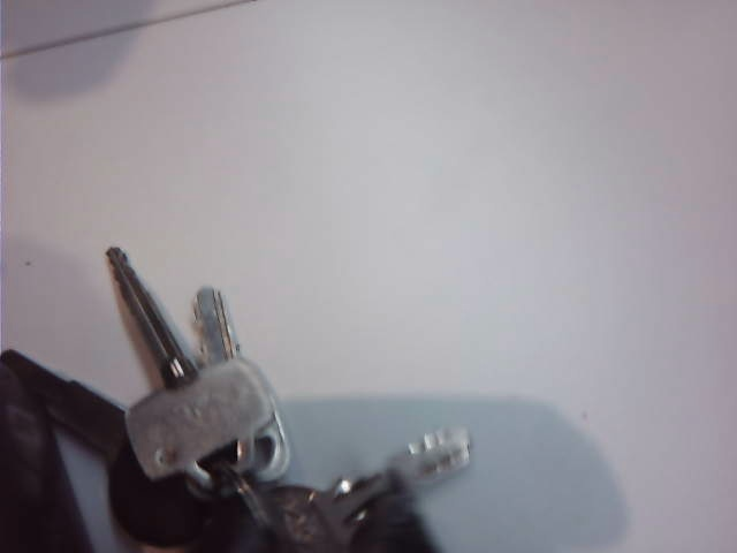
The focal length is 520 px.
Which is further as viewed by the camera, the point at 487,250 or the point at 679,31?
the point at 679,31

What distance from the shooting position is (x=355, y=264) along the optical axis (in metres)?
0.14

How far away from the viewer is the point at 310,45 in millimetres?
172

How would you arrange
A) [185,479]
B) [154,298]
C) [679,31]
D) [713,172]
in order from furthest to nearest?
1. [679,31]
2. [713,172]
3. [154,298]
4. [185,479]

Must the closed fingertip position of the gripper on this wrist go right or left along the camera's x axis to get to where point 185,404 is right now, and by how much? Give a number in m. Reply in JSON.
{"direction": "left", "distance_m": 0.029}

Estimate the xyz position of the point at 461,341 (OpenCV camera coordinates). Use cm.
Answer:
(2.1, 1.6, 12.7)

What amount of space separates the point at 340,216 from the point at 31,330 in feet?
0.26

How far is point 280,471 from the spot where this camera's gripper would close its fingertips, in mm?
18

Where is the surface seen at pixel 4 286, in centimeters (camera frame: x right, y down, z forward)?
(-9.2, 0.3, 13.1)

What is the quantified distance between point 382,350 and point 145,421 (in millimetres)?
53

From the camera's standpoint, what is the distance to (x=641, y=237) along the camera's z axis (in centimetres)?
14.1

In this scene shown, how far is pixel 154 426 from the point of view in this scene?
0.342ft

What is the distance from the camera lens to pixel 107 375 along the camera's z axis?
0.12 metres

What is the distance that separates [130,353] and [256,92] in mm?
87

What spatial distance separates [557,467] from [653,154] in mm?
96

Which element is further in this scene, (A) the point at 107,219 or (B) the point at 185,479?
(A) the point at 107,219

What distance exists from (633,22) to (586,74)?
0.03 metres

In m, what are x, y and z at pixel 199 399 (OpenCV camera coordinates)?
(-0.036, 0.025, 0.108)

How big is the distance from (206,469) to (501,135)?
119mm

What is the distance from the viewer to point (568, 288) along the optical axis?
0.439 ft

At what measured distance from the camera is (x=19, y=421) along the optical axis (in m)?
0.10

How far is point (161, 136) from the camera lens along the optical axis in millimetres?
154

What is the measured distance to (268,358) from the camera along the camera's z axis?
0.406 feet

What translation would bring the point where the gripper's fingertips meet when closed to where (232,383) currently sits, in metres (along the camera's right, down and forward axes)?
(-0.021, -0.015, 0.014)

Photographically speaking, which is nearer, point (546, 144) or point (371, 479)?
point (371, 479)

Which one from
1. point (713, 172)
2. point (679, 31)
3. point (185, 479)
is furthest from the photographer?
point (679, 31)
